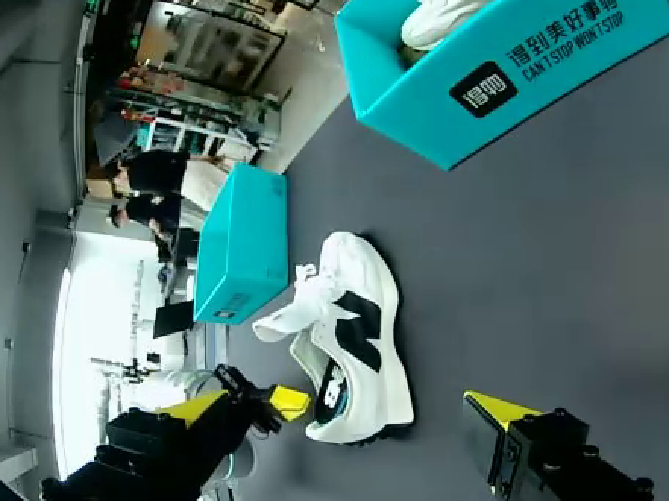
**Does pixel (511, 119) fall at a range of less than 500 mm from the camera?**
yep

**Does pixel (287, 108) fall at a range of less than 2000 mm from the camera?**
nope

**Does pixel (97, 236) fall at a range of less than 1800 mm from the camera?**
nope

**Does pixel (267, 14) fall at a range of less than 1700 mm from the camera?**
nope

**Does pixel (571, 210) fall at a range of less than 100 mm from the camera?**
nope

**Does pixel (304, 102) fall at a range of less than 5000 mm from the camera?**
yep

